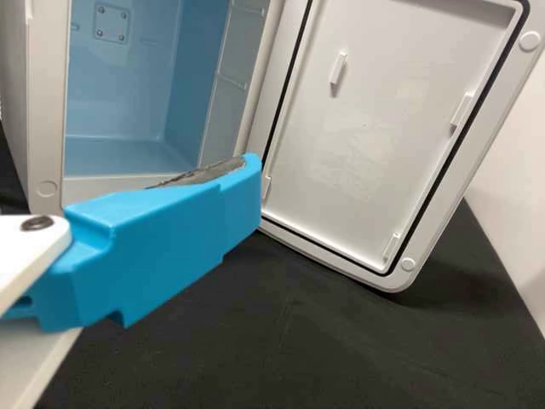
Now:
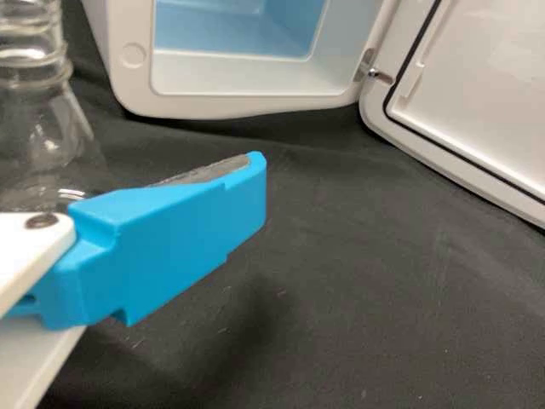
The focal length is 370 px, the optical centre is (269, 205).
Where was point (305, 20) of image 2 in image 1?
[192, 147]
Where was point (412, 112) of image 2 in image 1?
[271, 210]
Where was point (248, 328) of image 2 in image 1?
[130, 380]
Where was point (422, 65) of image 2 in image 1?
[269, 177]
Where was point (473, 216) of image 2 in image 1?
[316, 280]
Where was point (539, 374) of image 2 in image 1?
[347, 386]
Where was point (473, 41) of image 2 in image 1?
[297, 162]
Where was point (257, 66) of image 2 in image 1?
[154, 183]
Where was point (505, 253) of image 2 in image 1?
[336, 305]
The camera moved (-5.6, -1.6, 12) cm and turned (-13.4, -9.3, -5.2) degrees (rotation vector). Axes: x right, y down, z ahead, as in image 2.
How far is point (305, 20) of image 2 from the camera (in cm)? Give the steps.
Match in image 1: (192, 147)
Lens distortion: small
With the camera's turn undone = (192, 147) rotated by (13.4, 9.3, 5.2) degrees = (260, 51)
Shift in x = 260 - 305 = -45 px
Pixels from centre = 260 - 269 = -9 px
Depth = (focal length × move right - pixels from centre × move ahead) / shift = (370 × (-5.6) - (-9) × 12) / (-45) = (-2072 - (-108)) / (-45) = -1964 / (-45) = 43.6 cm
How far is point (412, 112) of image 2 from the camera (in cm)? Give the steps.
Match in image 1: (271, 210)
Lens distortion: small
With the camera's turn undone = (271, 210) rotated by (13.4, 9.3, 5.2) degrees = (336, 124)
Shift in x = 336 - 412 = -76 px
Pixels from centre = 336 - 269 = 67 px
Depth = (focal length × move right - pixels from centre × move ahead) / shift = (370 × (-5.6) - 67 × 12) / (-76) = (-2072 - 804) / (-76) = -2876 / (-76) = 37.8 cm
